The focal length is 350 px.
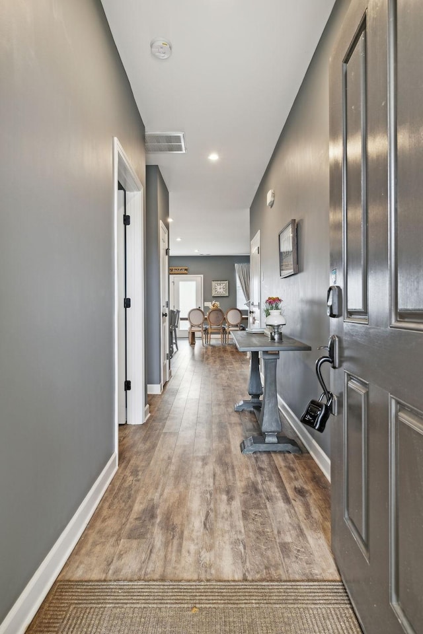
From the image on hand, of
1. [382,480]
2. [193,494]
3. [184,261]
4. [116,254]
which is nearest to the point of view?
[382,480]

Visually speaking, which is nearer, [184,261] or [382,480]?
[382,480]

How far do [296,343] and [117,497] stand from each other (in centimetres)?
156

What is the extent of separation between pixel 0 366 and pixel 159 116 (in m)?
2.94

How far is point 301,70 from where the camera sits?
8.57 ft

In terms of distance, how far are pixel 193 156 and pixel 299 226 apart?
6.12ft

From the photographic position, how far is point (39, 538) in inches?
48.9

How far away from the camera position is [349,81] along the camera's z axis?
3.87ft

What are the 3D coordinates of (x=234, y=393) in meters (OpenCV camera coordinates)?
(0.28, 0.92, 4.25)

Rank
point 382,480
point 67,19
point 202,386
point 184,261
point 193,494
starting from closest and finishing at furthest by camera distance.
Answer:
point 382,480 → point 67,19 → point 193,494 → point 202,386 → point 184,261

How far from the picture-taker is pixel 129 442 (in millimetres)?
2754

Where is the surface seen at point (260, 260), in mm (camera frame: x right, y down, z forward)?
(724, -831, 5211)

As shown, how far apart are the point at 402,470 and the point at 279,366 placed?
298cm

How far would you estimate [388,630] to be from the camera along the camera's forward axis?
903mm

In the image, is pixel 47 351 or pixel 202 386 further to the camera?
pixel 202 386

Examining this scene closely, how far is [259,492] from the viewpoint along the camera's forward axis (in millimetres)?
1972

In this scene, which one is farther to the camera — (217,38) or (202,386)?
(202,386)

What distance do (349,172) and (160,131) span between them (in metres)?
2.78

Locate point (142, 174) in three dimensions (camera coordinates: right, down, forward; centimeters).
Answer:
(-64, -132, 328)

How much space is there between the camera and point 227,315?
30.9ft

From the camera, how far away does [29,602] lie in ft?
3.79

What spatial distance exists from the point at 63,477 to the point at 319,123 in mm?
2507

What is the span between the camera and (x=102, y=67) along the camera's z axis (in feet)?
6.64
